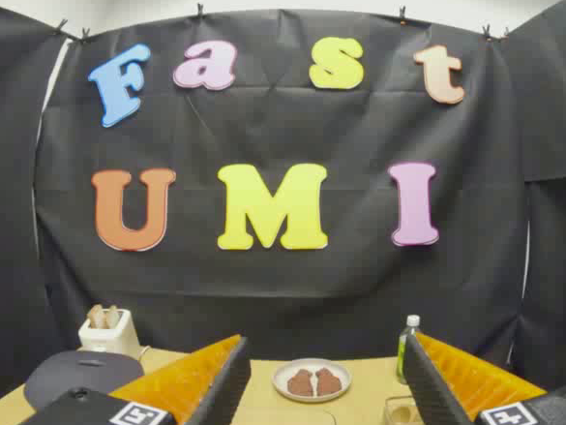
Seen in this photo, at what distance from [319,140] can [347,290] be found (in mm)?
580

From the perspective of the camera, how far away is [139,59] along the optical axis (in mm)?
973

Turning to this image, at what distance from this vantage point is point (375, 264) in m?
0.977

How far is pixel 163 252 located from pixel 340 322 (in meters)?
0.637

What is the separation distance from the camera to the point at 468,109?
1.009 metres

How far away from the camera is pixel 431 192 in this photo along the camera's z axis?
3.252 feet

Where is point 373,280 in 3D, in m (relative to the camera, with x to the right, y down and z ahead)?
(0.296, 0.254, 0.972)

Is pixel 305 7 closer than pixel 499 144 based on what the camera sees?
No

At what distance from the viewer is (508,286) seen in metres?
0.897

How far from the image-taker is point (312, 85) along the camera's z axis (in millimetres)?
1051

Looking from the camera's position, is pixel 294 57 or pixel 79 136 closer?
pixel 79 136

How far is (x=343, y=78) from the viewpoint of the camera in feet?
3.462

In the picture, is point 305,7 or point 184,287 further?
point 305,7

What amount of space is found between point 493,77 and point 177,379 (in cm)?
153.7

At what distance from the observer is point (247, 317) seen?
38.07 inches

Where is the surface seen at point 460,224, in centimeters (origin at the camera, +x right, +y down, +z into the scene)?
(62.2, 4.4, 97.2)

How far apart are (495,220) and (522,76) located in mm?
751

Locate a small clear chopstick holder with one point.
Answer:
[402,422]
